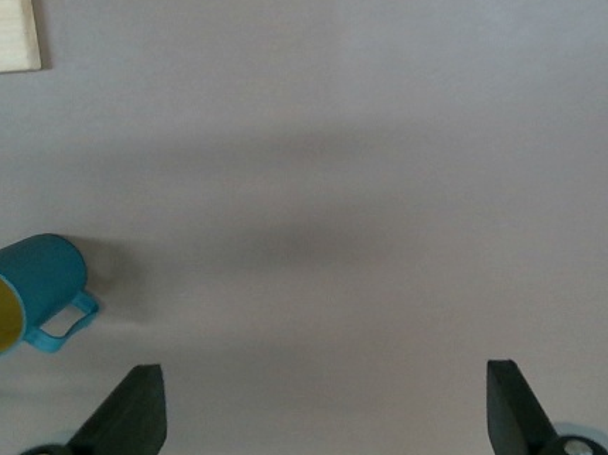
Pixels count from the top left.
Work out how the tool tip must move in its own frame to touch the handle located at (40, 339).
left by 26.6 cm, then down by 12.0 cm, then forward by 29.7 cm
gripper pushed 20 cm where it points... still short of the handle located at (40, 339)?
yes
